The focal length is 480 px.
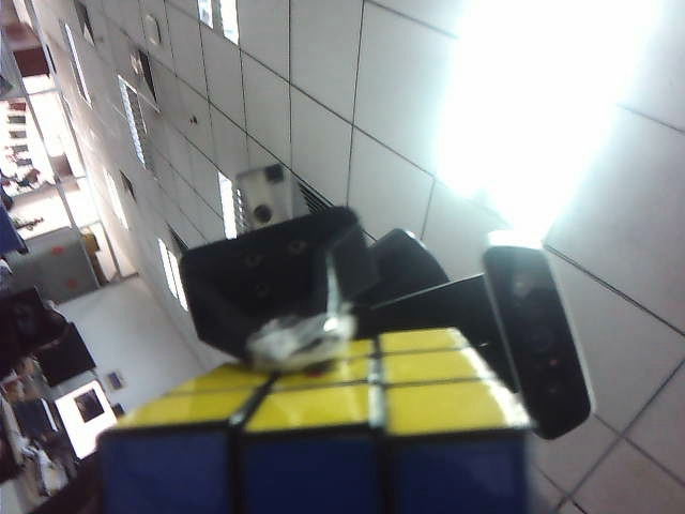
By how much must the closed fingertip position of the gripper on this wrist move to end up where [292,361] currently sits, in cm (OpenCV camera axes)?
(-0.2, -1.7, 0.2)

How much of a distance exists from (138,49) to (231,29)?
5.493 feet

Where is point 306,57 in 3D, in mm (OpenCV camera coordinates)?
(-236, -1058, 2565)

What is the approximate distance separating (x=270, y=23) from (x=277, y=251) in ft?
9.464

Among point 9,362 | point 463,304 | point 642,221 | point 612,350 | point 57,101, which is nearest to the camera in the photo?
point 463,304

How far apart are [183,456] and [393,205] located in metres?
2.430

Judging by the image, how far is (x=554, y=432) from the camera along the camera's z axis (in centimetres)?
17.8

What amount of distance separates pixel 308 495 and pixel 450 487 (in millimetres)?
20

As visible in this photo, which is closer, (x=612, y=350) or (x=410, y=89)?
(x=612, y=350)

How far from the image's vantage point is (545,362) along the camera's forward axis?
0.589 feet

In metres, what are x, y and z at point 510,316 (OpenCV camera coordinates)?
(0.059, 0.022, 0.181)

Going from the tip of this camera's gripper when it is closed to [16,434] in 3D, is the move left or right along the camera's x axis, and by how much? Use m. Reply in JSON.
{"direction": "left", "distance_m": 1.959}

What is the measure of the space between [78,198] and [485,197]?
218.68 inches

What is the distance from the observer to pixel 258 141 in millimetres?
3313

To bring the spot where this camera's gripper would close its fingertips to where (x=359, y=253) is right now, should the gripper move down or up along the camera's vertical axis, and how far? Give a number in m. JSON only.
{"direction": "up", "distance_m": 0.040}

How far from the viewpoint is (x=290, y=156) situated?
3.064 m

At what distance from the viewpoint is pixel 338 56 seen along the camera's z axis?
2.373m

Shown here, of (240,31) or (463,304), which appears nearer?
(463,304)

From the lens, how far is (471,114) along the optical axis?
1882mm

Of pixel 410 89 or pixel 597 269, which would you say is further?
pixel 410 89

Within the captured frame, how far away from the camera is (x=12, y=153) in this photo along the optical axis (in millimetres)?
5383

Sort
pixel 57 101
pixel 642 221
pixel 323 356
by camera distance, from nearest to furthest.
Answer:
1. pixel 323 356
2. pixel 642 221
3. pixel 57 101

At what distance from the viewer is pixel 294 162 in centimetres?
305.5

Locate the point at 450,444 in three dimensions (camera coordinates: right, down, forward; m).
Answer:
(0.013, 0.026, 0.067)

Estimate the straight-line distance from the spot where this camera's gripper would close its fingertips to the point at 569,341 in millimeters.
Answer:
123

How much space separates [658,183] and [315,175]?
1894 mm

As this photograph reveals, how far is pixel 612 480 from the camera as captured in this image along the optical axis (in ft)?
6.667
